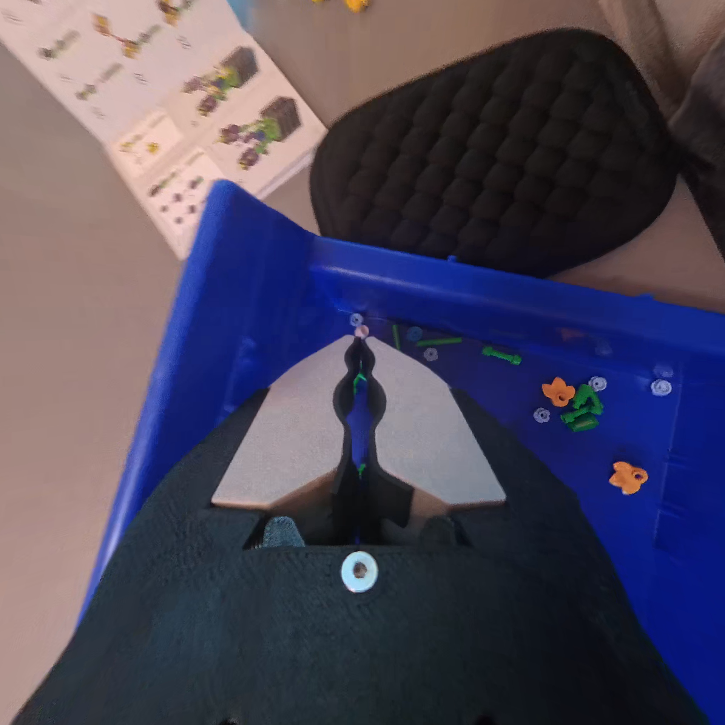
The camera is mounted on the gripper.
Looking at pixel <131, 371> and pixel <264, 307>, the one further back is pixel <131, 371>.
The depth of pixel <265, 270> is 10.5 cm.
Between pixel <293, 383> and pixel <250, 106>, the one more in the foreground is pixel <293, 383>.
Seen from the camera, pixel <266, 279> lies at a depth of 10.6 cm.
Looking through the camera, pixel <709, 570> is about 12.4 cm away.
